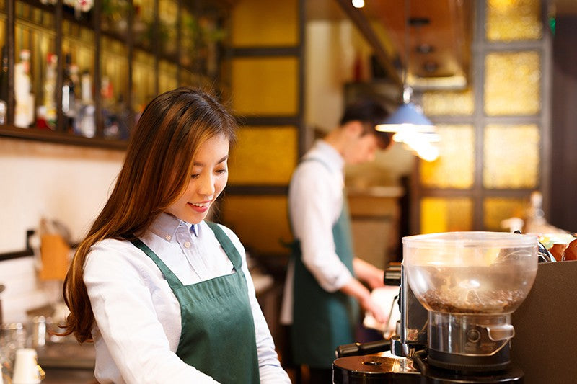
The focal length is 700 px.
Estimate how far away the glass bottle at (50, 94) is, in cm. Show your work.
Edge pixels: (50, 53), (49, 127)
Physical size ≈ 31.6 cm
Size in the image = √((50 − 49)² + (127 − 53)²) = 74 px
Depth = focal length × physical size / size in the image = 700 × 31.6 / 74 = 298.9 cm
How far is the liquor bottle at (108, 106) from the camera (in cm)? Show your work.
Edge pixels: (106, 75), (111, 137)
Physical size ≈ 31.1 cm
Size in the image = √((111 − 106)² + (137 − 75)²) = 62 px
Depth = focal length × physical size / size in the image = 700 × 31.1 / 62 = 351.1 cm
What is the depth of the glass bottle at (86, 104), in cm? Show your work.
Edge pixels: (83, 72), (86, 137)
Physical size ≈ 30.4 cm
Size in the image = √((86 − 83)² + (137 − 72)²) = 65 px
Depth = focal length × physical size / size in the image = 700 × 30.4 / 65 = 327.4 cm
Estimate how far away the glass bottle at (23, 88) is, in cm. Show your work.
Edge pixels: (24, 49), (24, 128)
Physical size ≈ 31.4 cm
Size in the image = 128 − 49 = 79 px
Depth = focal length × physical size / size in the image = 700 × 31.4 / 79 = 278.2 cm
